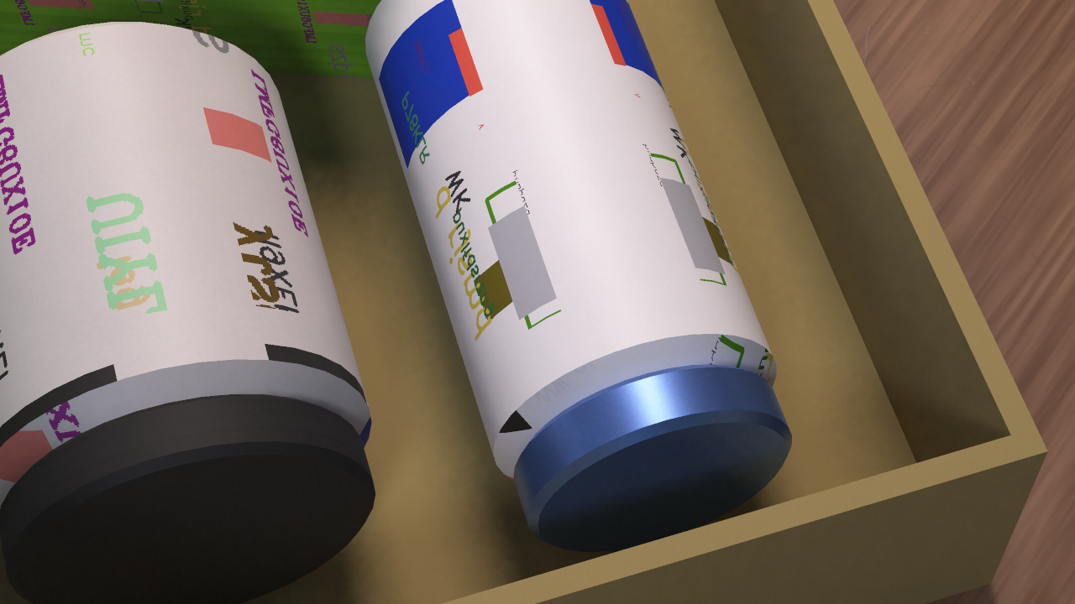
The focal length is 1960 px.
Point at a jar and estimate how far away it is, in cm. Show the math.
Position in the image: (579, 266)
Edge pixels: (443, 294), (712, 209)
Apparent size = √((712 - 443)² + (294 - 209)²) = 282 px
Actual size ≈ 6.7 cm
Depth = focal length · actual size / apparent size = 1960 · 6.7 / 282 = 46.6 cm
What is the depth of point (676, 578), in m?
0.407
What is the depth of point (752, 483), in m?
0.460
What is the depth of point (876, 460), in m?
0.487
